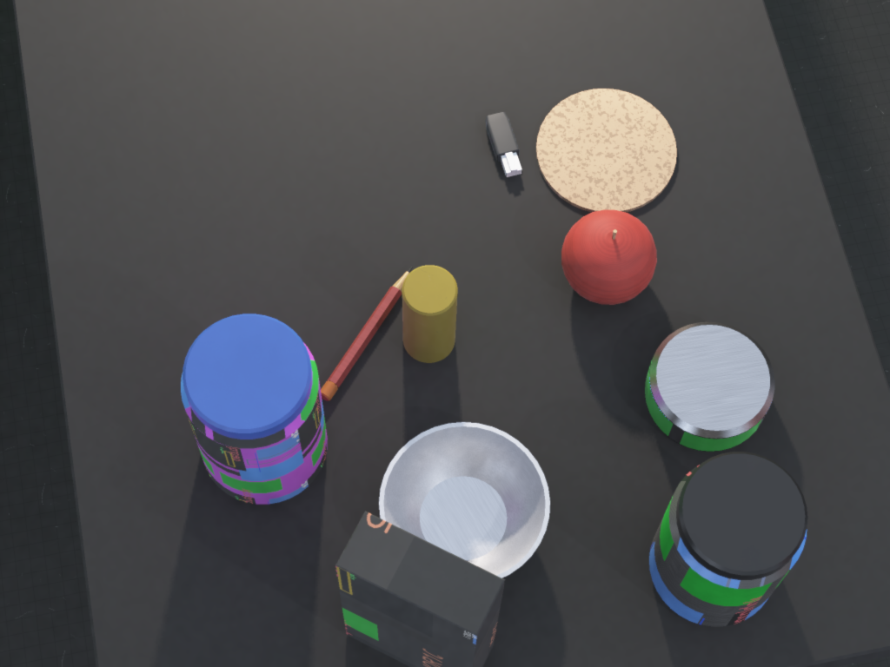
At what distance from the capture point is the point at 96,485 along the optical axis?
1.16m

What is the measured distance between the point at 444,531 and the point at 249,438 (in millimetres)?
174

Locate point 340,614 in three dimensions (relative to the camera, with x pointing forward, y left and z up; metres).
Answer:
(1.132, 0.069, -0.185)

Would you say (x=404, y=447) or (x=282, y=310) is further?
(x=282, y=310)

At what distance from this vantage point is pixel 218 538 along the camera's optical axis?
3.774 feet

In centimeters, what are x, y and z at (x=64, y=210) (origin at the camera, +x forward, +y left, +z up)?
(124.4, 27.5, 8.9)

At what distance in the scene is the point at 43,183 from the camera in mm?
1252

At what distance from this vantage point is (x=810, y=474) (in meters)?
1.17

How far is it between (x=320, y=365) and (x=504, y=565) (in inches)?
7.72

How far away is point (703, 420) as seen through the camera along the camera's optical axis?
115.1cm

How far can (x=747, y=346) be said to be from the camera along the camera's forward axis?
3.847 ft

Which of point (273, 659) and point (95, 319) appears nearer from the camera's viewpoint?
point (273, 659)

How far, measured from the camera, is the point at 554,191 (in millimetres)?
1255

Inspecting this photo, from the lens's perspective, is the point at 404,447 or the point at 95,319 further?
the point at 95,319

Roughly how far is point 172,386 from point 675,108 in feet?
1.39

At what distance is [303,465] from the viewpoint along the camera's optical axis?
43.98 inches

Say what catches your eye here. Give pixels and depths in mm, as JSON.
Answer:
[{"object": "plug", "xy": [503, 142], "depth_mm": 1258}, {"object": "can", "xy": [709, 386], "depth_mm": 1161}]

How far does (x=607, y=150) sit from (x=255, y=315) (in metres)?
0.34
